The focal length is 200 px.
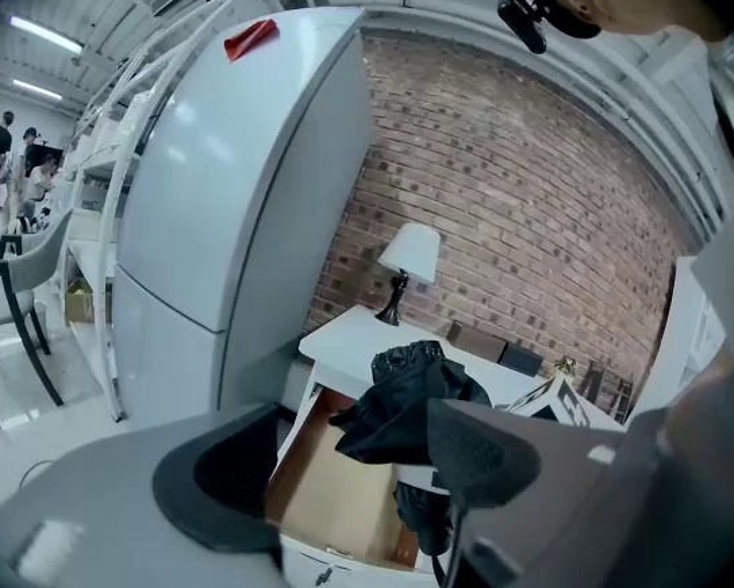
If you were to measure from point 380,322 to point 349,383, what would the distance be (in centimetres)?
37.2

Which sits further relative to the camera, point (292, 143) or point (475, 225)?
point (475, 225)

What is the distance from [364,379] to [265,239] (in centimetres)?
34.4

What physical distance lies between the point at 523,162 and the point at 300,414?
53.30 inches

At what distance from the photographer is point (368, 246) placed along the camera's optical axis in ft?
2.954

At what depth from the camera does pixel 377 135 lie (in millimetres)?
864

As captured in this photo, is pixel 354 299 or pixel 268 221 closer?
pixel 268 221

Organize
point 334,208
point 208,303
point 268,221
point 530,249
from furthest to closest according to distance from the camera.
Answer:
point 530,249, point 334,208, point 268,221, point 208,303

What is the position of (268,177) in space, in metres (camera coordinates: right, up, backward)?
(-0.178, 0.214, -0.324)

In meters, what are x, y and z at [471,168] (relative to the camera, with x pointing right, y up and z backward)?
(0.485, 0.592, -0.820)

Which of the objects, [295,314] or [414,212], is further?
[414,212]

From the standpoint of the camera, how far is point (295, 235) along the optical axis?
20.70 inches

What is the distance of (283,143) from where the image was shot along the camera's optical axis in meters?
0.317

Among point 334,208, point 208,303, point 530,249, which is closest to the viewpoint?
point 208,303

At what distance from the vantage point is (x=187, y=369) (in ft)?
1.143

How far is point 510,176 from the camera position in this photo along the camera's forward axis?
2.622ft

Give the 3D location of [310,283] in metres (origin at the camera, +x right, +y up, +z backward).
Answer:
(-0.223, 0.044, -0.787)

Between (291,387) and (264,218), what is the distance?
34.13 inches

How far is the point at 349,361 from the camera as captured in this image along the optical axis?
1.102 ft

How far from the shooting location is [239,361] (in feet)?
1.493

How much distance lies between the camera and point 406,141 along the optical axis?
2.786ft

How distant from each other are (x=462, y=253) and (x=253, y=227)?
81.1cm

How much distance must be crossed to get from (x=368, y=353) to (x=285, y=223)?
13.98 inches
